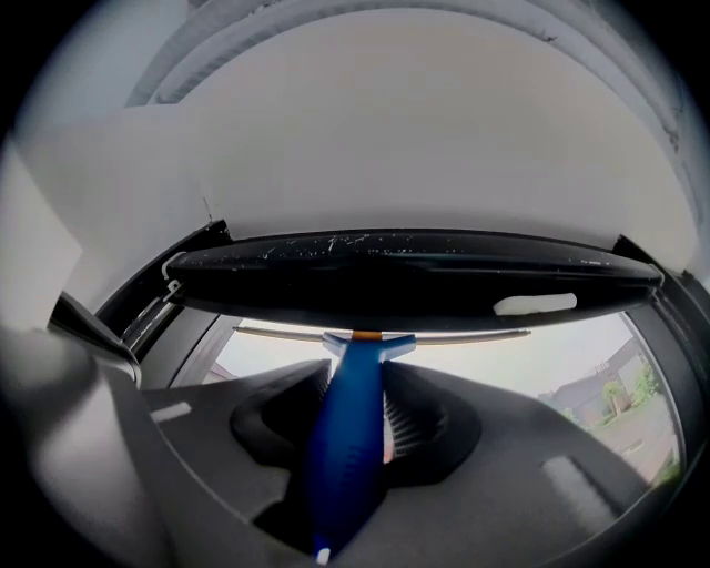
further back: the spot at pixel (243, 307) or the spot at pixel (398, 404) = The spot at pixel (243, 307)
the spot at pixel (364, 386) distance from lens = 0.075 metres
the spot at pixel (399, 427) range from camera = 0.071 metres
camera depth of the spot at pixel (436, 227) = 0.220 metres
